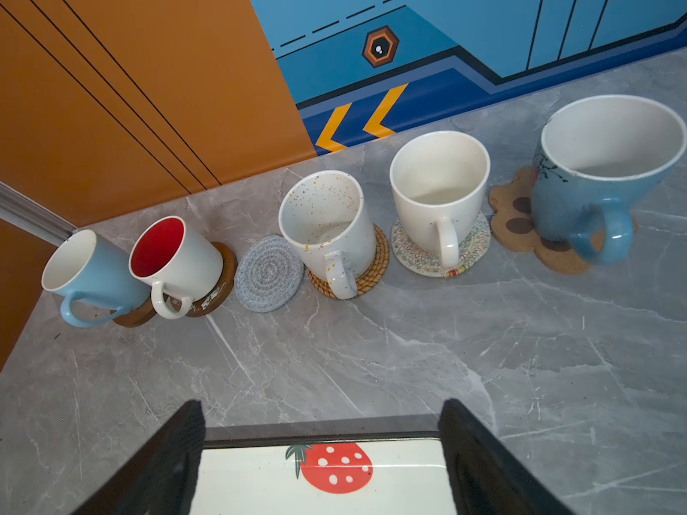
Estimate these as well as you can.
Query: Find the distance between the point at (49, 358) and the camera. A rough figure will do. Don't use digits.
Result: forty-four centimetres
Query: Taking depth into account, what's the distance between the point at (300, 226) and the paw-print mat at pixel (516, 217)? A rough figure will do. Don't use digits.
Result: twenty-four centimetres
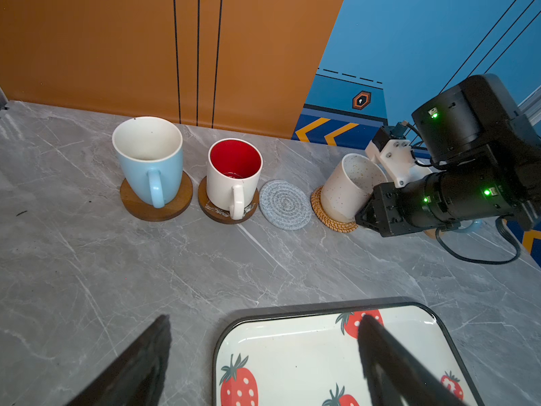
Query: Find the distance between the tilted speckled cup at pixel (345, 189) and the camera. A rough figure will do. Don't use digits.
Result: thirty-eight centimetres
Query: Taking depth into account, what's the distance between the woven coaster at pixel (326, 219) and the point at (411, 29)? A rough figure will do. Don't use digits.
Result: thirty-eight centimetres
